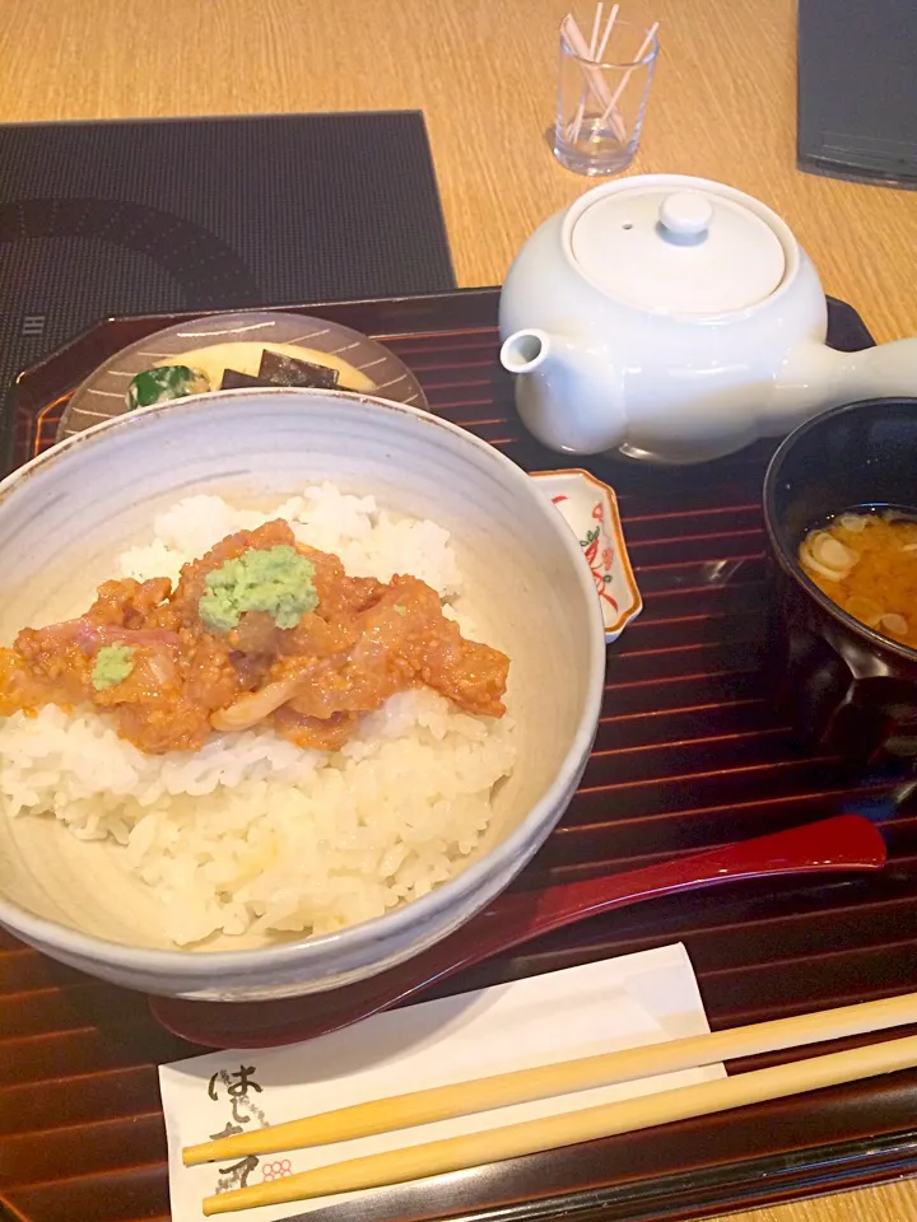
1. how far away is the toothpick at pixel column 623, row 87 from the camera in this shot
[a] 21.3 inches
[b] 42.7 inches
[c] 10.6 inches
[d] 85.8 inches
a
2. Please determine how far apart the black seaweed piece at pixel column 296, row 372 and the teapot lid at pixel column 676, row 251 are.
[a] 25.5 inches
[b] 14.9 inches
[c] 8.7 inches
[d] 5.1 inches
d
3. How much distance separates the camera from the red lacquer spoon at pixel column 522, row 927?
[a] 12.6 inches
[b] 20.1 inches
[c] 7.9 inches
[d] 32.0 inches
a
4. What's the biggest dimension of the teapot lid at pixel column 676, row 251?
[a] 2.7 inches
[b] 1.4 inches
a
5. How far is it from the green pickle at pixel column 164, row 386 over to the toothpick at pixel column 623, row 87?
[a] 18.5 inches
[b] 10.4 inches
[c] 5.8 inches
b
